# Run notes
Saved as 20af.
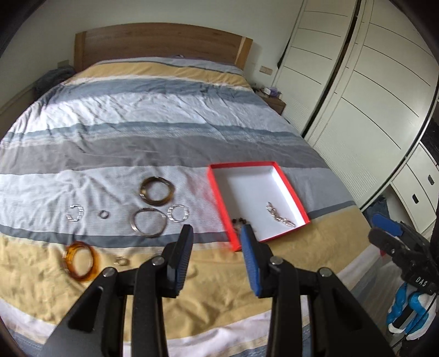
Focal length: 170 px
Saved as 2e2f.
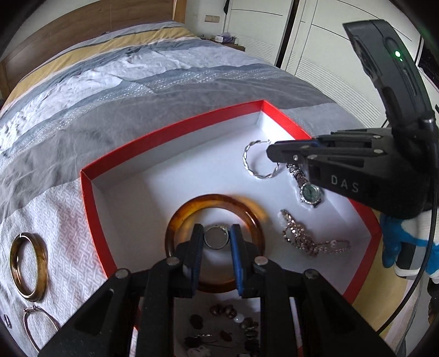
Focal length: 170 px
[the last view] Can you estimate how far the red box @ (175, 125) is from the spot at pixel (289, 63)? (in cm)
About 135.8 centimeters
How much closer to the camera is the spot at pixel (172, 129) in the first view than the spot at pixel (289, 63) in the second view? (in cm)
42.4 centimeters
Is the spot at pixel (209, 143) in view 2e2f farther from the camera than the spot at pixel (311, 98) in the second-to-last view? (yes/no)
No
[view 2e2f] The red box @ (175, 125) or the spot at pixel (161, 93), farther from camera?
The spot at pixel (161, 93)
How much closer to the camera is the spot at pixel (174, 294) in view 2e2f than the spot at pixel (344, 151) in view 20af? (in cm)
101.4 centimeters
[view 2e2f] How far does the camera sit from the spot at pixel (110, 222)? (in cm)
About 11.1 centimeters
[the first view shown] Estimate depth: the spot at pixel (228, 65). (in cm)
About 133.6 centimeters
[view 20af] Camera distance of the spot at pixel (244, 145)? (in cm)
About 57.9 centimeters
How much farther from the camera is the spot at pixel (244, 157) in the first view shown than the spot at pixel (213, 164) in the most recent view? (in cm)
35.9 centimeters
